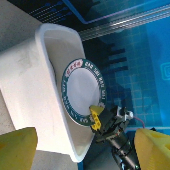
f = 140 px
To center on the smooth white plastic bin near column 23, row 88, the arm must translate left.
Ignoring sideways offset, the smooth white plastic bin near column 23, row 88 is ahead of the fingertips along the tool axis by 8.0 inches.
